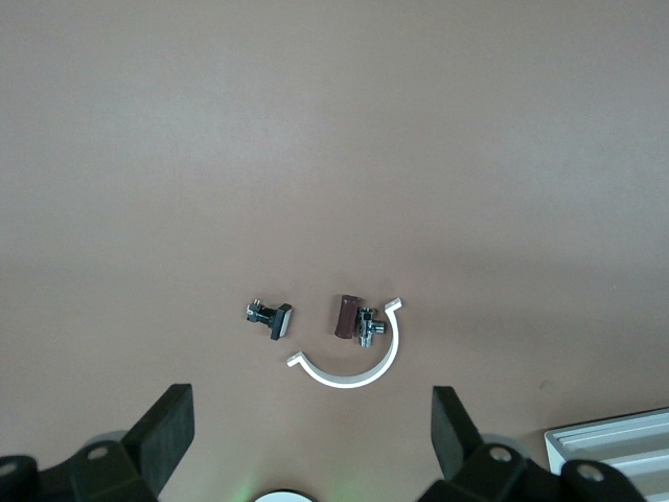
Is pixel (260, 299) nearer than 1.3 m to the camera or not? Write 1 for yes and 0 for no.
1

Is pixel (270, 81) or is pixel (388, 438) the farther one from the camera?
pixel (388, 438)

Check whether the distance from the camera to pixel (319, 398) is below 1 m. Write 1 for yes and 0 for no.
1

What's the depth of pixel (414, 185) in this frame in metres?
0.589 m

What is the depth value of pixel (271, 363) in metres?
0.644 m

